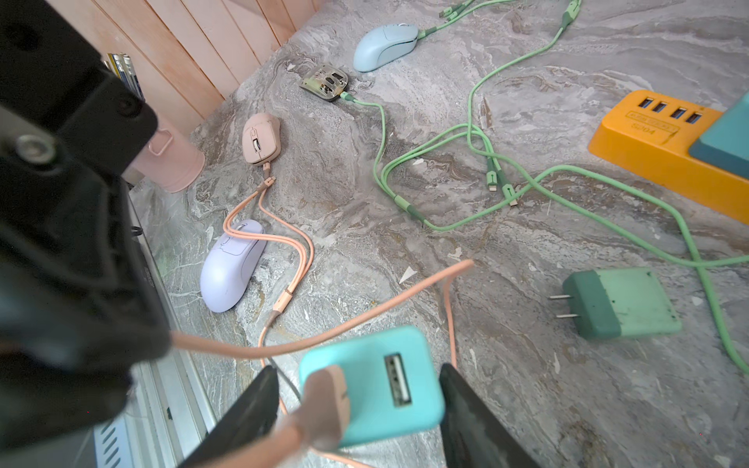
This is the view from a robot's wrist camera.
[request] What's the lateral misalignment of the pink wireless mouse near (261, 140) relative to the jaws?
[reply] Left 0.155 m.
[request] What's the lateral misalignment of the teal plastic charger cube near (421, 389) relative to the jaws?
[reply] Right 0.018 m.
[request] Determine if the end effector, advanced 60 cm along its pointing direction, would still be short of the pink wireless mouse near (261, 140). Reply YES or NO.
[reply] NO.
